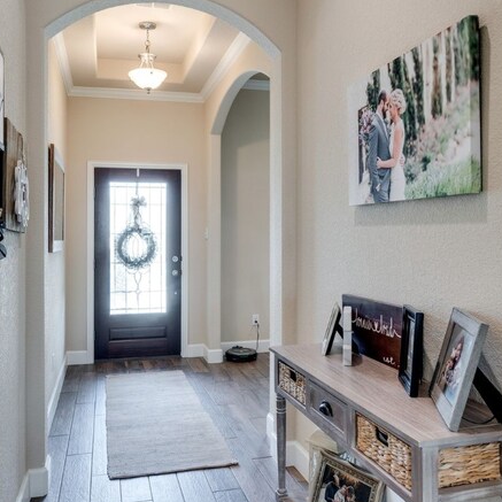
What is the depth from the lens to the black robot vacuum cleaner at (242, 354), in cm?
555.9
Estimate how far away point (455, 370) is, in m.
1.41
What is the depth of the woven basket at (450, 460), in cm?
135.2
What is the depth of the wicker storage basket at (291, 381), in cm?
220.7
